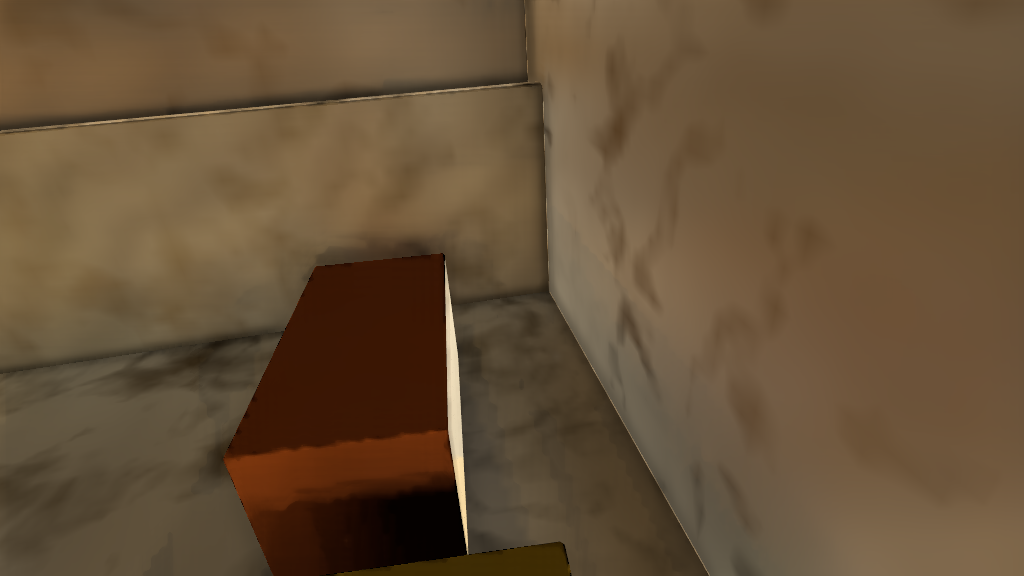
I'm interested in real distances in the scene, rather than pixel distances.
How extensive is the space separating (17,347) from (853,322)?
317mm

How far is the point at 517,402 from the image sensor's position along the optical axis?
0.204 meters

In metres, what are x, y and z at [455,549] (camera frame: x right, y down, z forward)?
(-0.015, 0.069, 0.140)

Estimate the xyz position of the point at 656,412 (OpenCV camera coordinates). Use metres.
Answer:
(0.043, 0.037, 0.160)

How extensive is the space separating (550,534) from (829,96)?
5.06 inches

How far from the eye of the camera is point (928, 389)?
0.068m

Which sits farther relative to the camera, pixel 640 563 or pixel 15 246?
pixel 15 246

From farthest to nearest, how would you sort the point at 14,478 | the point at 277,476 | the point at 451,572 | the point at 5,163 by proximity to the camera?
the point at 5,163, the point at 14,478, the point at 277,476, the point at 451,572

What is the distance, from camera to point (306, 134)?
0.733 feet

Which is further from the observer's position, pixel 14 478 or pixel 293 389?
pixel 14 478

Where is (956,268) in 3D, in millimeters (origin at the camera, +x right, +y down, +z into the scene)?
(52, -2, 62)

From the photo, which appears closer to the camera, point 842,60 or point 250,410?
point 842,60

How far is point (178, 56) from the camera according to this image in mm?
219

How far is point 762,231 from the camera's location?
9.7 cm

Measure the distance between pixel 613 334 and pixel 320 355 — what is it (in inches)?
3.85

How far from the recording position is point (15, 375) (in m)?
0.241

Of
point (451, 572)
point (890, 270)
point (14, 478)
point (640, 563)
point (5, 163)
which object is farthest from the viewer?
point (5, 163)

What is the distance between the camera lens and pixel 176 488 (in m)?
0.176

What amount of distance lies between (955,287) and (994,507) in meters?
0.026

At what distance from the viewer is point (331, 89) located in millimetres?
236

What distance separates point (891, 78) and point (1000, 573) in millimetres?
61

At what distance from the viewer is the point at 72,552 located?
15.7cm

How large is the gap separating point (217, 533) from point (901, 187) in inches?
7.35
